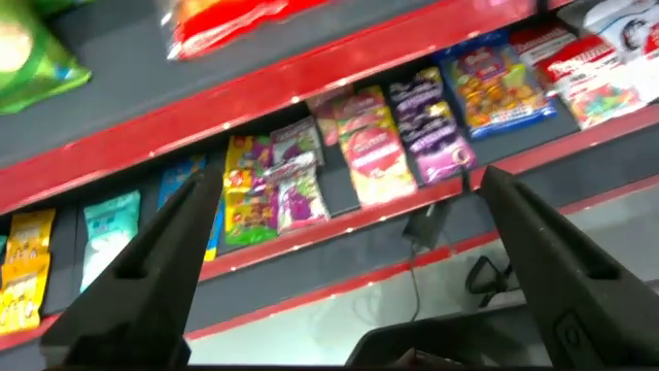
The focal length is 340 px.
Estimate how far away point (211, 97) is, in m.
0.31
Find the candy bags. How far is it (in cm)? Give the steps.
Location: (376, 155)
Edges: (344, 156), (399, 137)
Size in the image = sqrt((399 - 344)^2 + (156 - 137)^2) = 58 px
Physical size ≈ 11.5 cm
Distance = focal length * physical size / size in the image = 340 * 11.5 / 58 = 67.4 cm
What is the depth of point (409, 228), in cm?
100.2
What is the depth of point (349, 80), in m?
0.32
